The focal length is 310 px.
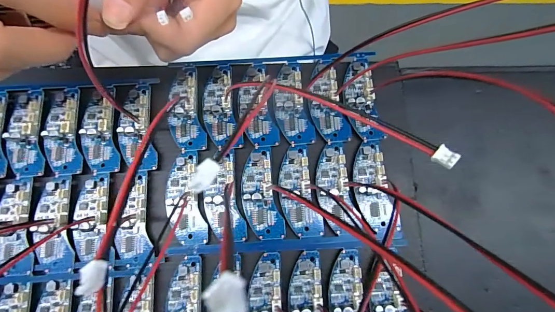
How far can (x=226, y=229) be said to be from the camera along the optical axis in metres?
0.209

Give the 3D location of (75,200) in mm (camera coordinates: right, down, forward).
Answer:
(-138, 31, 211)

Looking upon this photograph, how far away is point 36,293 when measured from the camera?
0.657 ft

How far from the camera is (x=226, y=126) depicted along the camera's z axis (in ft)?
0.735

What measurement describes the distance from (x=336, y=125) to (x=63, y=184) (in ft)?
0.642

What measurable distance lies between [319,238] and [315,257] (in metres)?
0.013

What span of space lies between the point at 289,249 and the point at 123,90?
167mm

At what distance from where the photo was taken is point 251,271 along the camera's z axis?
20.2cm

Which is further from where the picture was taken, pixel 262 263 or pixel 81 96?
pixel 81 96

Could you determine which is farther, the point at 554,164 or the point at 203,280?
the point at 554,164

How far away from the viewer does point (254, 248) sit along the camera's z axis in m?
0.206

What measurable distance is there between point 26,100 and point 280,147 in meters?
0.189

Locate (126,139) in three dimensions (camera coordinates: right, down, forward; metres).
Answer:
(-0.108, -0.012, 0.221)

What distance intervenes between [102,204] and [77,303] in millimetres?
63

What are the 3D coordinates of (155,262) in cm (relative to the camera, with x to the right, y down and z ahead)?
(-8.0, 7.0, 20.3)

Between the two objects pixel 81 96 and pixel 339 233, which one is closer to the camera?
pixel 339 233

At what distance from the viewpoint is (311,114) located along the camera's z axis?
22.6 centimetres

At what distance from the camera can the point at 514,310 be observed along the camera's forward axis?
0.201 metres

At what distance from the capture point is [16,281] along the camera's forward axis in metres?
0.199

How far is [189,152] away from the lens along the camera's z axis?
220 mm

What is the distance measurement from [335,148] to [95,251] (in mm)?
176
